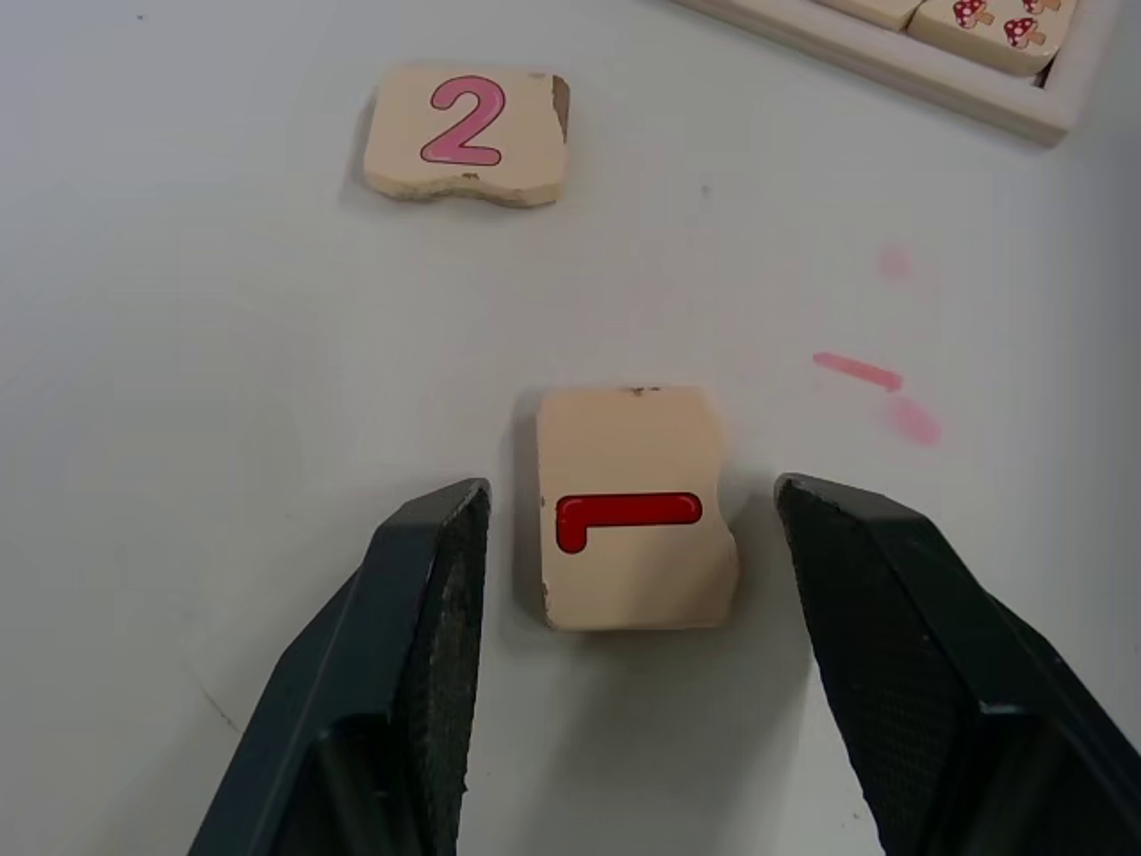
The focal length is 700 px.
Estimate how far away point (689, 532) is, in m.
0.097
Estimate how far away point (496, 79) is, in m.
0.128
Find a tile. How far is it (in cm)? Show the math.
Location: (476, 132)
Opposite edges: (371, 128), (563, 140)
Size in the image = sqrt((563 - 371)^2 + (140 - 128)^2) = 192 px
Physical size: about 3.4 cm
Depth = focal length * physical size / size in the image = 700 * 3.4 / 192 = 12.4 cm
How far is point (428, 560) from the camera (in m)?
0.070
